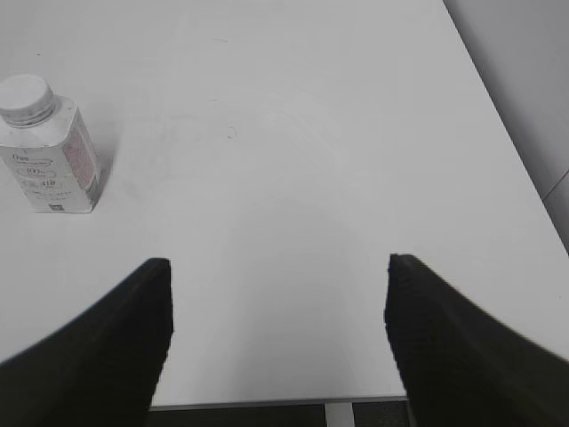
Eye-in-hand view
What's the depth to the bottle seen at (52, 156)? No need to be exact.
It's about 13 in away.
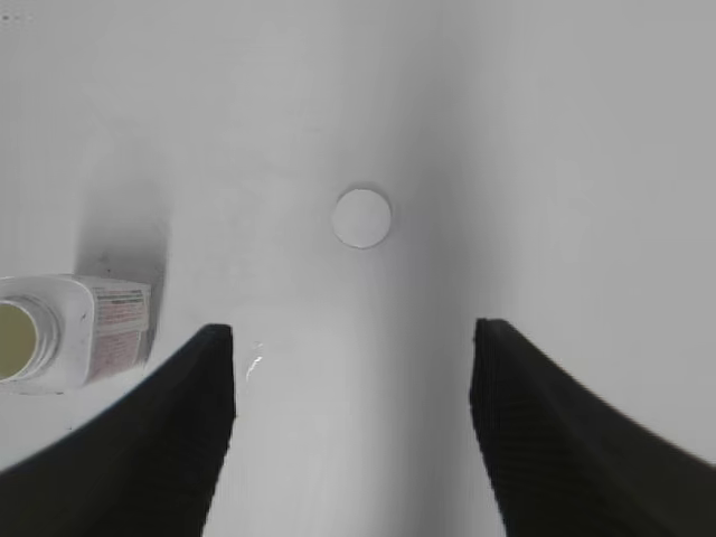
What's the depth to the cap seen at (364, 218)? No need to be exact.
It's about 14 in away.
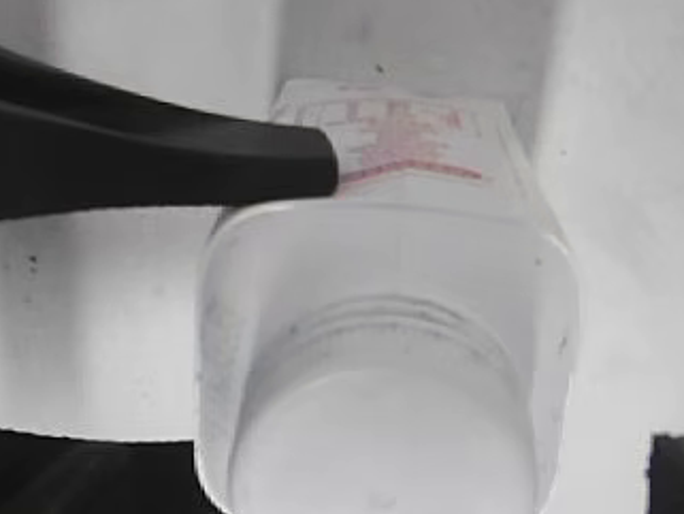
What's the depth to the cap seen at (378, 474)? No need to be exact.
It's about 5 in away.
